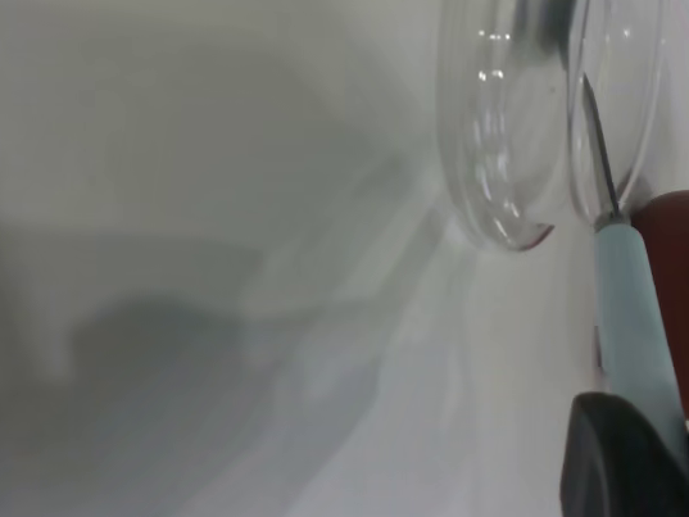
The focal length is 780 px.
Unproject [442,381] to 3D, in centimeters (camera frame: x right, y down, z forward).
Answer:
(2.4, 3.0, 19.0)

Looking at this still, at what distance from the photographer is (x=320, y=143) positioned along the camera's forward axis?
0.437ft

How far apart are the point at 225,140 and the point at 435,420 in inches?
4.05

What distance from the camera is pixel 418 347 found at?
0.580ft

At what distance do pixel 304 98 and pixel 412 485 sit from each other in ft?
0.333

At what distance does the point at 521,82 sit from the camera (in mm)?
203

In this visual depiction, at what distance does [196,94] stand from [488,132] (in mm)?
100

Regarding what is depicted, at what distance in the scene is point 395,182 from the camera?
15.8 centimetres

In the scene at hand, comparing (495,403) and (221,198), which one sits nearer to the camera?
(221,198)

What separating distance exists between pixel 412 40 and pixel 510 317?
0.097 m

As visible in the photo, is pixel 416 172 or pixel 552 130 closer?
pixel 416 172

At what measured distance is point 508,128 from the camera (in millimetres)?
201

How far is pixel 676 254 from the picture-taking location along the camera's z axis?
299mm

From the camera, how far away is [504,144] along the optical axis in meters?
0.201

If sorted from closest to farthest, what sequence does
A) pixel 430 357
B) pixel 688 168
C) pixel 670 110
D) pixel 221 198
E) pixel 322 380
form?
1. pixel 221 198
2. pixel 322 380
3. pixel 430 357
4. pixel 670 110
5. pixel 688 168

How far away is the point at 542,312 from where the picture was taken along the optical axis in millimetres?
245

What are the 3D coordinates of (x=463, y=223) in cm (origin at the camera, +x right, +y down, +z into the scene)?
(2.9, -0.8, 18.8)

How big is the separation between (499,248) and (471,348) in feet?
0.092

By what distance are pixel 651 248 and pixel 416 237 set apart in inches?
6.73

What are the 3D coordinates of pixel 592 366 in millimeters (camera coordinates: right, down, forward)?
(101, 44, 320)

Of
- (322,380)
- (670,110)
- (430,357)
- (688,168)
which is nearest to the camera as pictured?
(322,380)

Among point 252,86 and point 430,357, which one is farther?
point 430,357

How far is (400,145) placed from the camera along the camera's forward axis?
6.17 inches
